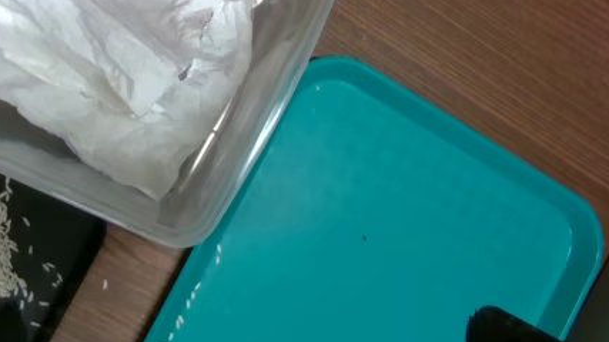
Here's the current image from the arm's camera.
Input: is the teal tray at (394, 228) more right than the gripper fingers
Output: yes
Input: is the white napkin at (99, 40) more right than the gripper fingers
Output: no
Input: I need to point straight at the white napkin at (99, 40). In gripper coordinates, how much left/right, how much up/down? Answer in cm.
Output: 8.0 centimetres left, 2.1 centimetres up
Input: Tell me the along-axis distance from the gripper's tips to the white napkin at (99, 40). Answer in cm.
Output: about 18.2 centimetres
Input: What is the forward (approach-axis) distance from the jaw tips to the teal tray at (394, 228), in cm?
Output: about 22.5 centimetres
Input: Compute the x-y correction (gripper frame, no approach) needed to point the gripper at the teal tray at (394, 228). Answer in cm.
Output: 11.2 centimetres right, 13.0 centimetres down
